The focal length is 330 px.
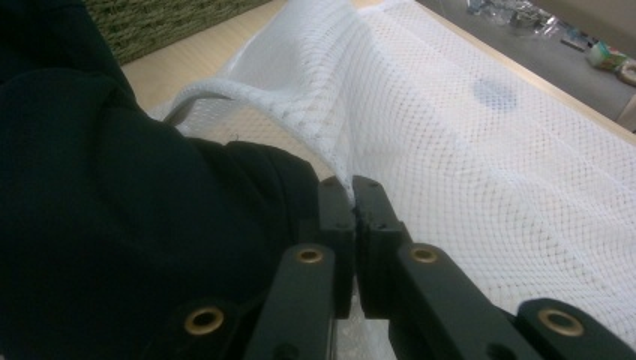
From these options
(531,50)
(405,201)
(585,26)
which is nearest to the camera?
(405,201)

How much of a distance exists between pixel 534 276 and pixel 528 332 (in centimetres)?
19.6

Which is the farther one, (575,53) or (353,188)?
(575,53)

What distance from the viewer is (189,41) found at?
0.302 meters

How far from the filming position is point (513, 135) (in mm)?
297

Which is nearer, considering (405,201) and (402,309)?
(402,309)

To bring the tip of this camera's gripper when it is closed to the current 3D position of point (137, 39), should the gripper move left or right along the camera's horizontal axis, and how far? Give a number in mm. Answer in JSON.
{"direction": "left", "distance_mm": 158}

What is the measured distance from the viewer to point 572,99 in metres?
0.342

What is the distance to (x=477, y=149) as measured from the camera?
0.277 meters

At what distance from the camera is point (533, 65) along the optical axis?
143.3 centimetres

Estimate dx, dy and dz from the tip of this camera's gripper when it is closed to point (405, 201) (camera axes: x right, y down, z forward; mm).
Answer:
(54, 7, 119)

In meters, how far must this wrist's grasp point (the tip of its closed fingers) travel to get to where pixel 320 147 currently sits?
0.022

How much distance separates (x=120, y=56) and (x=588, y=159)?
41.1 cm

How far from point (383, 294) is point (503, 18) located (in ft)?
6.325

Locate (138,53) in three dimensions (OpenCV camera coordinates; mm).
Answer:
(-152, -109, 276)

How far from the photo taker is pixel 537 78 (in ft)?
1.152

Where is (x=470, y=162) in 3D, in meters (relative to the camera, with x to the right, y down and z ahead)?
(0.120, -0.014, 0.254)

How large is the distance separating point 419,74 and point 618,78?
1742 millimetres

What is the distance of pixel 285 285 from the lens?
0.062 m

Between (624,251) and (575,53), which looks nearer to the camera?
(624,251)

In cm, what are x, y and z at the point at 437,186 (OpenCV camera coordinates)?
(9.0, 0.4, 24.2)

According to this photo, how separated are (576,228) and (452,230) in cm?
10.5

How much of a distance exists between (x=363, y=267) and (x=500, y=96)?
12.46 inches

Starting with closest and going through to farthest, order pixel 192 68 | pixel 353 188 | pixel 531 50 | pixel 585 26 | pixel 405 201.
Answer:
pixel 353 188
pixel 405 201
pixel 192 68
pixel 585 26
pixel 531 50

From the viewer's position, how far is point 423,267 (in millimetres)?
67

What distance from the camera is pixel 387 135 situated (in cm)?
24.6

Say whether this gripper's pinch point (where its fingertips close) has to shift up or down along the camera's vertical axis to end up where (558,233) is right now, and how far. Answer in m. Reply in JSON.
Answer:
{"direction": "down", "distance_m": 0.031}
